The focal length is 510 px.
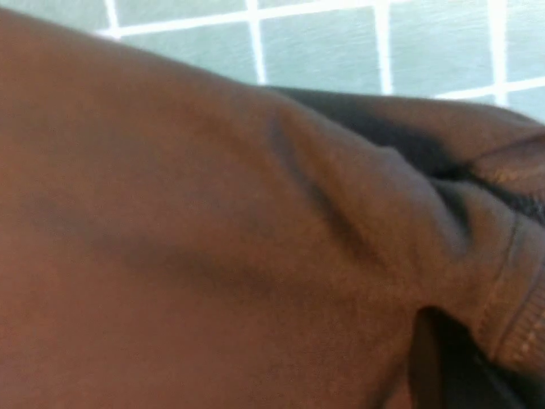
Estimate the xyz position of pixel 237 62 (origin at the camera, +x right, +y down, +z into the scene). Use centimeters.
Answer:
(-1.2, -4.8, 17.6)

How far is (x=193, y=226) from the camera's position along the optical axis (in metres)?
0.15

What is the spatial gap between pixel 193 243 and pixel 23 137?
63mm

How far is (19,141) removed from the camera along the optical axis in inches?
6.32

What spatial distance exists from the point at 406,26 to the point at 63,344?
156 millimetres

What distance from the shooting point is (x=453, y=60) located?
188mm

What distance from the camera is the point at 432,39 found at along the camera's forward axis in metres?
0.19

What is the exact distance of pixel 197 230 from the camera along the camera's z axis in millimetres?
152

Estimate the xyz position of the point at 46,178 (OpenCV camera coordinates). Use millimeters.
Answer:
(-69, -8, 159)

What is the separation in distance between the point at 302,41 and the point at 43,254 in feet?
0.36

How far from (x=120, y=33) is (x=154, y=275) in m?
0.08

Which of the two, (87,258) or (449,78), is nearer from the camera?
(87,258)

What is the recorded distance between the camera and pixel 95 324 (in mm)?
158

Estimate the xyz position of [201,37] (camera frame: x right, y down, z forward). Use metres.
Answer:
(-0.024, -0.056, 0.173)

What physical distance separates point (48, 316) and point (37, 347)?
0.036 feet

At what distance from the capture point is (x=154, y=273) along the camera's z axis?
0.15 metres

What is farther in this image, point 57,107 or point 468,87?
point 468,87

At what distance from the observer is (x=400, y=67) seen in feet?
0.61

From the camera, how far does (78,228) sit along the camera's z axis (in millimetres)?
157
